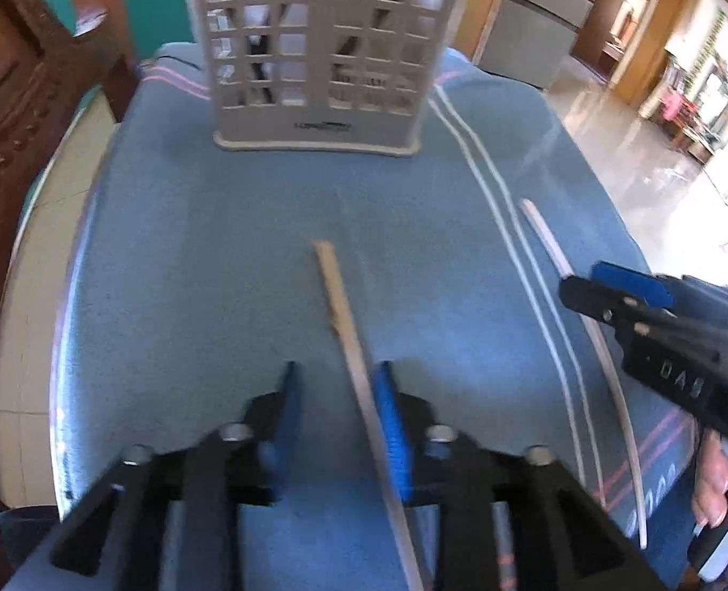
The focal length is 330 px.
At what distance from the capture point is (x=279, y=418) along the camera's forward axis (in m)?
0.084

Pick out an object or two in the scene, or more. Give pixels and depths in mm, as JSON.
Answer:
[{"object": "beige lattice utensil holder", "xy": [319, 47], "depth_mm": 131}]

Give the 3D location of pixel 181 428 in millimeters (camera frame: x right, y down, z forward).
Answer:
(-70, 52, 106)

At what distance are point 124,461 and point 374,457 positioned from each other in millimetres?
89

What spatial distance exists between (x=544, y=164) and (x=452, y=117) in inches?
3.20

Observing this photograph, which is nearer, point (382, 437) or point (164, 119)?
point (382, 437)

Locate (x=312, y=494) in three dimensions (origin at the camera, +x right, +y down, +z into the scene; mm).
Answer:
(-18, 75, 106)

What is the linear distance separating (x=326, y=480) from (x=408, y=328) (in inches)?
2.88

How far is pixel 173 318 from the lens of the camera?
0.413 feet

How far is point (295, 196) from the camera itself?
17.1cm

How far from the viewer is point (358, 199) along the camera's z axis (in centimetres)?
17.7

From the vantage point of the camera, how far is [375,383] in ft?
0.415

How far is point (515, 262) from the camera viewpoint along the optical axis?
17.3 cm

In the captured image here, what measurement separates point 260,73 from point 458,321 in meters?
0.166

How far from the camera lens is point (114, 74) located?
0.509 ft

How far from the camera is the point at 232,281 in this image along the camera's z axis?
141mm

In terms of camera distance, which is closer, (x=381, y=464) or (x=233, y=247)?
(x=381, y=464)

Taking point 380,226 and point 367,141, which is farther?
point 367,141
